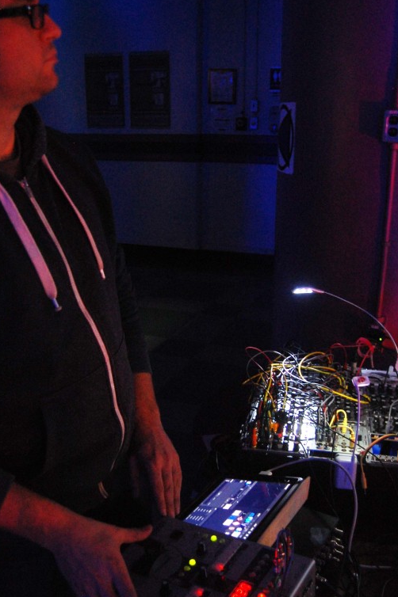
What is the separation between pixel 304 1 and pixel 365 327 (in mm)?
1381

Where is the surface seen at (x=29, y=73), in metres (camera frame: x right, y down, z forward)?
(-0.28, -0.37, 0.94)

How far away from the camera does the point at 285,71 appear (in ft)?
8.32

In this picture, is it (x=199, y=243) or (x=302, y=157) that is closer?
(x=302, y=157)

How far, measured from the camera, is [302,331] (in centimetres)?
269

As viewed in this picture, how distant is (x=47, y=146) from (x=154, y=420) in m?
0.62

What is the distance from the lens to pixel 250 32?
219 inches

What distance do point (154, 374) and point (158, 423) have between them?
2375 millimetres

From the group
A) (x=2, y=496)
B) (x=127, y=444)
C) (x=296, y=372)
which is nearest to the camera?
(x=2, y=496)

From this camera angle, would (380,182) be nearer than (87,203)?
No

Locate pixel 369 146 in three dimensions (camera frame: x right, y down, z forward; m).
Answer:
(0.69, -0.62, 2.30)

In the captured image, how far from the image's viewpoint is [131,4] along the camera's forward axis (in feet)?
19.3

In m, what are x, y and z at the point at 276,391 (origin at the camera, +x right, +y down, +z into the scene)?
(0.25, 0.30, 1.78)

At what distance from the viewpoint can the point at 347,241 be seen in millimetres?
2458

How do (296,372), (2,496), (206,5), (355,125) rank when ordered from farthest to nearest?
(206,5)
(355,125)
(296,372)
(2,496)

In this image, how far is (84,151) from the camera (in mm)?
1243

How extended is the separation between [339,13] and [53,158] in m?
1.60

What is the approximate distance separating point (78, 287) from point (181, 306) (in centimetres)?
390

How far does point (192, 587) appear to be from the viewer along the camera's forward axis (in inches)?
33.8

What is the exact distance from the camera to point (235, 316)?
4.68 meters

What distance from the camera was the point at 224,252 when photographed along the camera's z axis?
6357mm

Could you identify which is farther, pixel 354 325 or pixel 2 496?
pixel 354 325

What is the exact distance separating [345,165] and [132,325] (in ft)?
4.72
